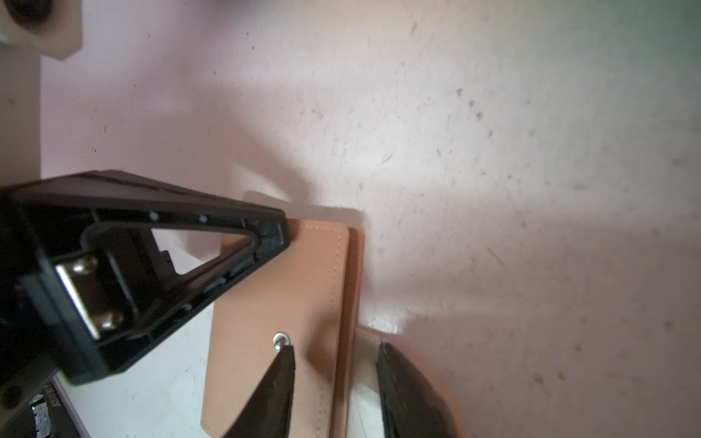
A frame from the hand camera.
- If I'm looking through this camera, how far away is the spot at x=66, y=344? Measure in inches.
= 3.4
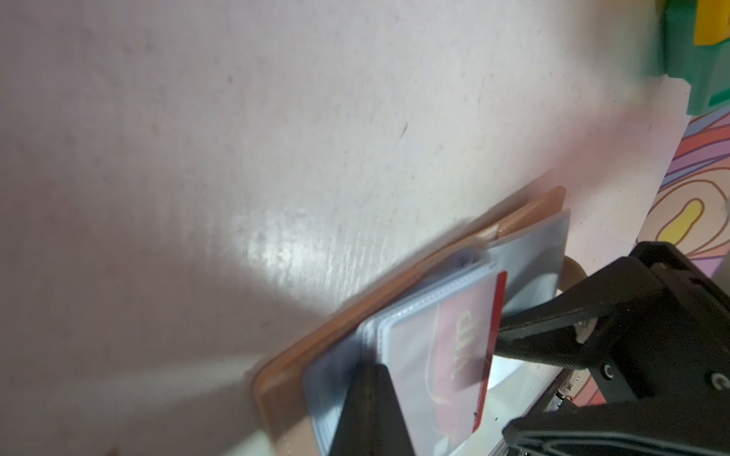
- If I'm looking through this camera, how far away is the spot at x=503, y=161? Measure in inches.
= 4.6
